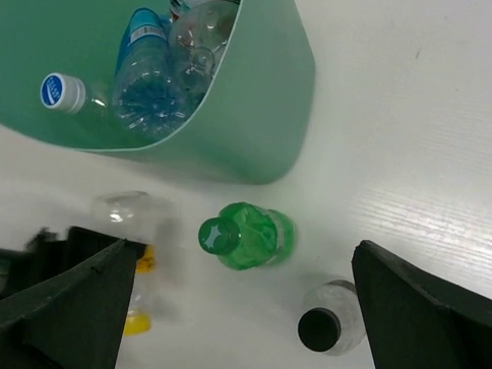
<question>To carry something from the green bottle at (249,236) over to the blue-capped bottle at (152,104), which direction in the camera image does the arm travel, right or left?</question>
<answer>Left.</answer>
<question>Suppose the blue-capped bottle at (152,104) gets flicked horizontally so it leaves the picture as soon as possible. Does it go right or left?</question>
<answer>Left.</answer>
